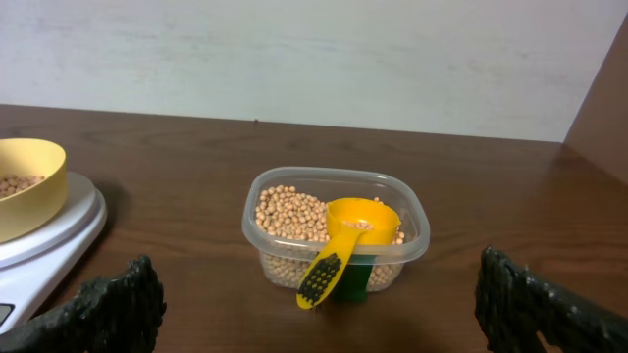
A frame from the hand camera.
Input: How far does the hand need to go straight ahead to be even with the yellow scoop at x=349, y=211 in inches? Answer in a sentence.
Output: Only counting the approach direction, the yellow scoop at x=349, y=211 is forward of the fingertip plane by 7.7 inches.
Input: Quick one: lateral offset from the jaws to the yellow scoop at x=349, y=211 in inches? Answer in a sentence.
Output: The arm's lateral step to align the jaws with the yellow scoop at x=349, y=211 is 1.4 inches right.
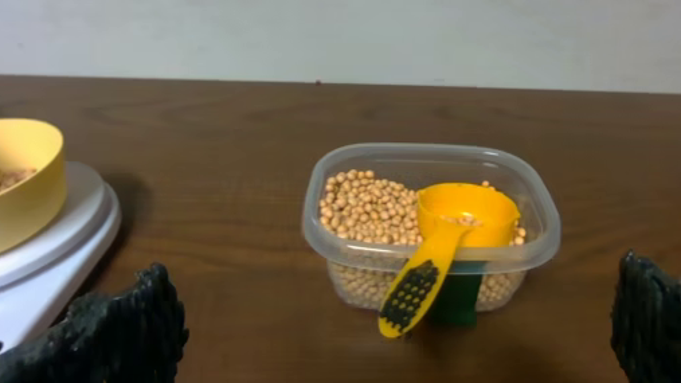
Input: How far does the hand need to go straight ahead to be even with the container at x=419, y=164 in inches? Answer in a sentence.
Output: Only counting the approach direction, the container at x=419, y=164 is forward of the fingertip plane by 8.8 inches.
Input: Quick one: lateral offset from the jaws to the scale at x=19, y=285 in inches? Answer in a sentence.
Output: The arm's lateral step to align the jaws with the scale is 8.9 inches left.
